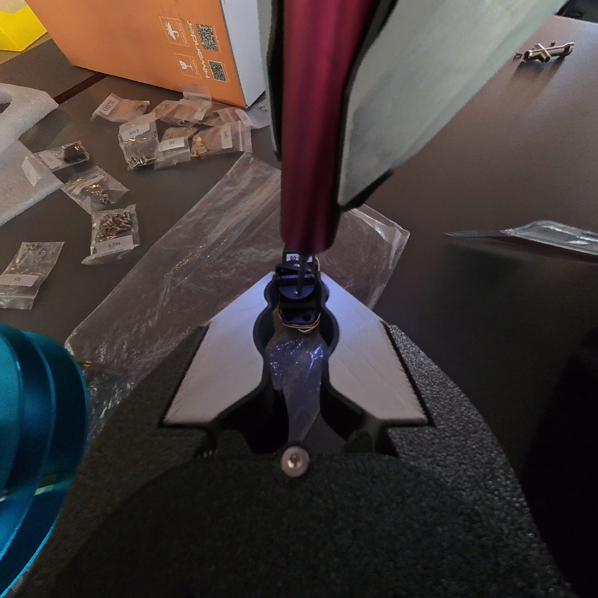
Give an estimate of the distance between point column 131, row 273 and point column 251, row 252. In centimetres, please.
9.3cm
What's the range from the camera to point column 87, row 74? In centimetres, please.
32.8cm
How far away does point column 234, row 486 sit from the point where this was shot? In centimetres, please.
4.8cm
